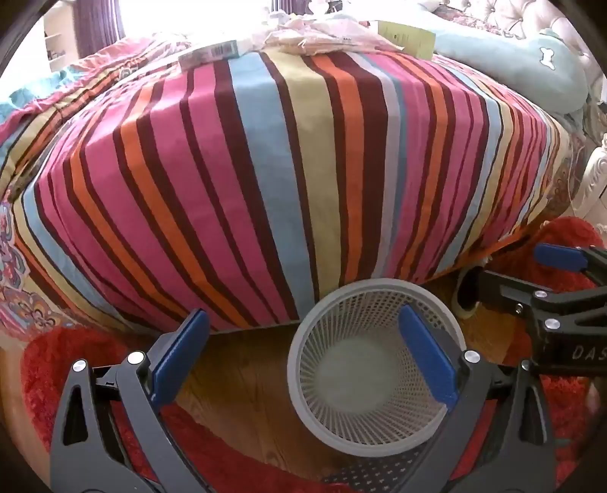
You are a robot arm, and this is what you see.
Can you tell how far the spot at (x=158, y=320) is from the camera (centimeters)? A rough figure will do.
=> Approximately 25 centimeters.
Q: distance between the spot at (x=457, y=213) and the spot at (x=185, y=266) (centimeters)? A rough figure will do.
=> The distance is about 33 centimeters.
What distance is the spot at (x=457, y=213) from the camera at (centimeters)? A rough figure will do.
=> About 26 centimeters.
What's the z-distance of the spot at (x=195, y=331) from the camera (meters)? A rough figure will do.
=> About 0.09 meters.
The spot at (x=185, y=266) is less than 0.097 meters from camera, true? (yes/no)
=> No
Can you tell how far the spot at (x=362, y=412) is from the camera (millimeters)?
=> Looks like 334 millimeters.
